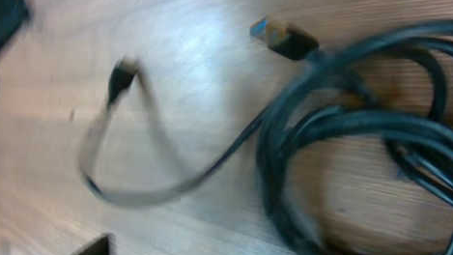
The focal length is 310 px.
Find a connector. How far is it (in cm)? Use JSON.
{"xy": [287, 40], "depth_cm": 20.2}
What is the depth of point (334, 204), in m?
0.20
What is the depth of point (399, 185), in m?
0.18
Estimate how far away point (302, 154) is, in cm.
21.4
